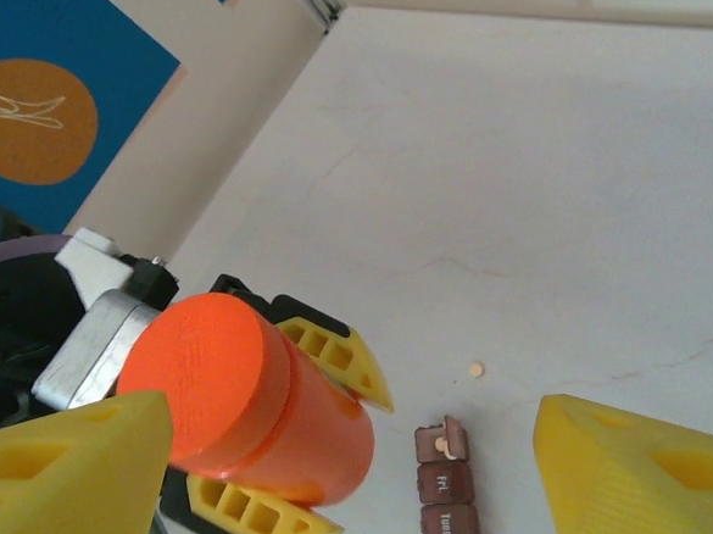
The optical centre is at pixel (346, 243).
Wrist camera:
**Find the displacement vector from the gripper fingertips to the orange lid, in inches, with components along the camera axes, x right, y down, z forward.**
(-1.6, -0.1, 1.5)

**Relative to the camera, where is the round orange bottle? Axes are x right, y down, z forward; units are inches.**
(-0.9, 1.9, 5.0)

